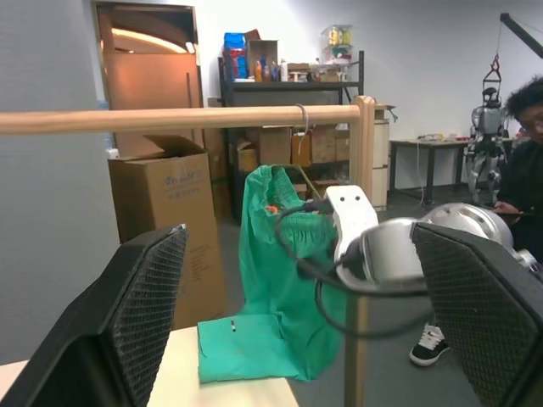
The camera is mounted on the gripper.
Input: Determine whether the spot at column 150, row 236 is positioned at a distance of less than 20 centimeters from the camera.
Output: Yes
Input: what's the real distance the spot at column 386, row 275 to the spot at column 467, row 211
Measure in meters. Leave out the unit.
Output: 0.089
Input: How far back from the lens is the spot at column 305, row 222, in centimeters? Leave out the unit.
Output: 35.5
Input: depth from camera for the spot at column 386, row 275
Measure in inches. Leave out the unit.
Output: 10.2
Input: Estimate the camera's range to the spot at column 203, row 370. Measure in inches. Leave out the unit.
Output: 15.6
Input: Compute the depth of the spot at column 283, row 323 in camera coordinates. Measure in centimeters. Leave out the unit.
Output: 43.3
